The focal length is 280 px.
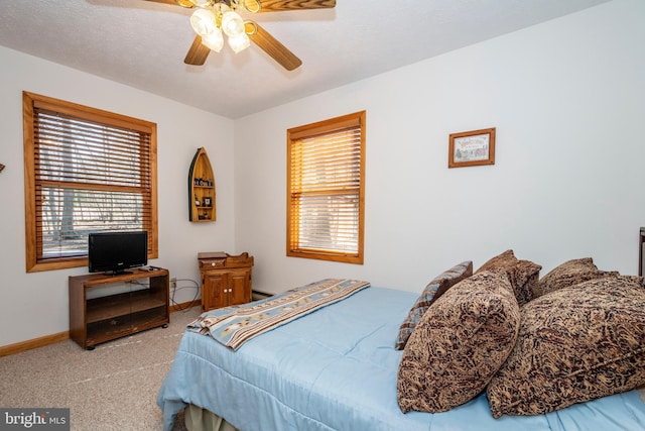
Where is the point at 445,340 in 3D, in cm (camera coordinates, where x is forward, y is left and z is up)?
(92, -40, -40)

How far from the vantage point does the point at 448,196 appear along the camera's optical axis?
2.48m

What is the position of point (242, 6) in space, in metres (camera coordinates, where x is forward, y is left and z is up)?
(1.52, 0.43, 1.12)

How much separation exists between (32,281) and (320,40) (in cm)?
336

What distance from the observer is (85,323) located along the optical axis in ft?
8.52

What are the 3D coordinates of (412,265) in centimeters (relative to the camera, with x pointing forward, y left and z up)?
(266, -85, -47)

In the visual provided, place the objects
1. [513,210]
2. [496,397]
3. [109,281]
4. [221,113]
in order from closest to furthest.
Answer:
[496,397] < [513,210] < [109,281] < [221,113]

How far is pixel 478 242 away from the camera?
234 centimetres

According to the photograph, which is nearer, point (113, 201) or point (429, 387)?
point (429, 387)

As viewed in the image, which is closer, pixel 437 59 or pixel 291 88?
pixel 437 59

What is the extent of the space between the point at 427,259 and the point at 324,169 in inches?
60.2

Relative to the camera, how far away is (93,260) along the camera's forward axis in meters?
2.72

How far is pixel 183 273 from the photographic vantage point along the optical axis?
372 cm

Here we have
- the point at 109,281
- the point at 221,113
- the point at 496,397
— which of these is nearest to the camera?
the point at 496,397

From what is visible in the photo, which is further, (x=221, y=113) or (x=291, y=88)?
(x=221, y=113)

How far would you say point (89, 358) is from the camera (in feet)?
8.01

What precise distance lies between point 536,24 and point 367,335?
250 cm

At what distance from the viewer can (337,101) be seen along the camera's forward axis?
124 inches

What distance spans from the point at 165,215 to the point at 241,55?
213cm

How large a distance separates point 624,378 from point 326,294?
1599mm

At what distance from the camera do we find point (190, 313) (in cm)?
357

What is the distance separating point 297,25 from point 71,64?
2307 mm

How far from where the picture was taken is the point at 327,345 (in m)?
1.38
